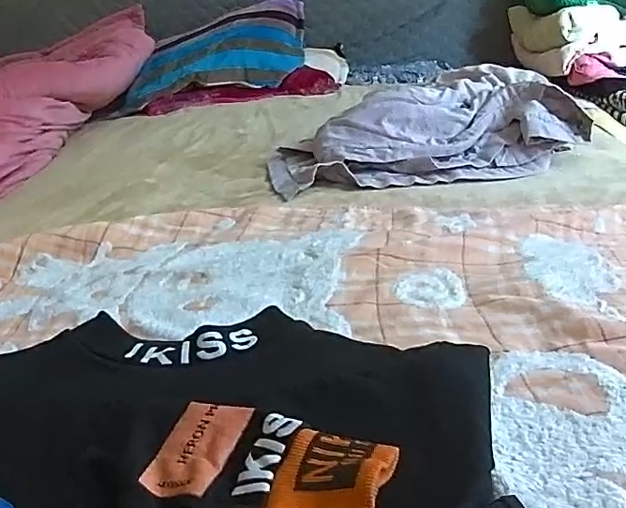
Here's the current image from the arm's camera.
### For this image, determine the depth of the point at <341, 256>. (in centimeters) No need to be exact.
53

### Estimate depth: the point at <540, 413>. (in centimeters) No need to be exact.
32

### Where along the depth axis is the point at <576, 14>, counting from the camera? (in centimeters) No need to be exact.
148

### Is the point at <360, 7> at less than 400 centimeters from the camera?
Yes

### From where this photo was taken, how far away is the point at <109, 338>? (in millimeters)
398

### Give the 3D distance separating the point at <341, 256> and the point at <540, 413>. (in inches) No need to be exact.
10

